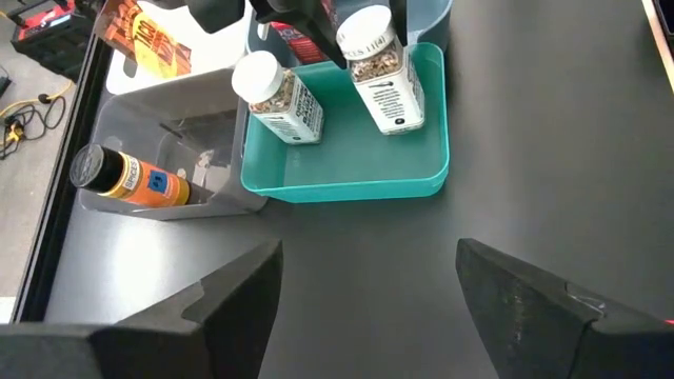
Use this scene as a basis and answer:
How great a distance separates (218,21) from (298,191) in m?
0.144

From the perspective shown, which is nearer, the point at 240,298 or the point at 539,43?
the point at 240,298

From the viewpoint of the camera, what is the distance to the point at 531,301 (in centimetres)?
7.1

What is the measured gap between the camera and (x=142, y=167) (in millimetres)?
357

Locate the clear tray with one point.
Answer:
(211,167)

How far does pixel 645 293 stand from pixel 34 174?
2.695m

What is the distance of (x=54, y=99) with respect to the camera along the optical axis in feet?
7.063

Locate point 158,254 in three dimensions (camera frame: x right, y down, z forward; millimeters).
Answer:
(-220, 75, 412)

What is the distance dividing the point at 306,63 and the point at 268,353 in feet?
1.025

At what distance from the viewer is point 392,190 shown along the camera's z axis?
0.981 feet

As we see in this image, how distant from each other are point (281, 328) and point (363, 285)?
0.093 meters

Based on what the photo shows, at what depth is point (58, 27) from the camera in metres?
1.615

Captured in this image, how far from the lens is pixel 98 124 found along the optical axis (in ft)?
1.288

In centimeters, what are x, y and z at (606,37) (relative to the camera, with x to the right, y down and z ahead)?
(24.5, -14.3, 31.1)

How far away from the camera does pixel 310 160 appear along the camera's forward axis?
14.71 inches

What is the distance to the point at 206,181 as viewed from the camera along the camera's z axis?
416 mm

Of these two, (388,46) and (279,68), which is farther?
(279,68)

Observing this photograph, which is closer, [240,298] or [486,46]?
[240,298]
